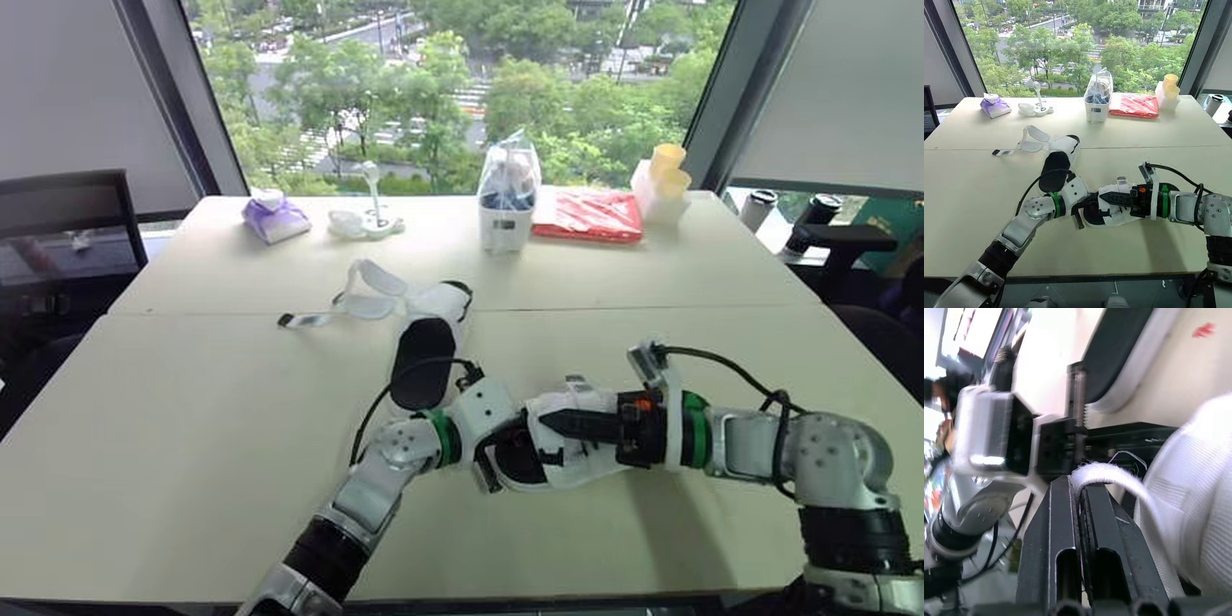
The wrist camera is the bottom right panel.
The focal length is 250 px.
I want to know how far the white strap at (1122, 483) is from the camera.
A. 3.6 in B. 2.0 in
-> A. 3.6 in
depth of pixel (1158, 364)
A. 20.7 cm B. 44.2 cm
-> A. 20.7 cm
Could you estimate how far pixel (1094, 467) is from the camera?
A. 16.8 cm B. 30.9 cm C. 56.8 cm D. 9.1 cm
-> D. 9.1 cm
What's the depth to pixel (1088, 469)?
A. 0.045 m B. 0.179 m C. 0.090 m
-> C. 0.090 m
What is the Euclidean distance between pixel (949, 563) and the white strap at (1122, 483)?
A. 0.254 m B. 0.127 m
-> A. 0.254 m
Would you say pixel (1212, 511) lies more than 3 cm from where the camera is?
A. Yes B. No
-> A. Yes
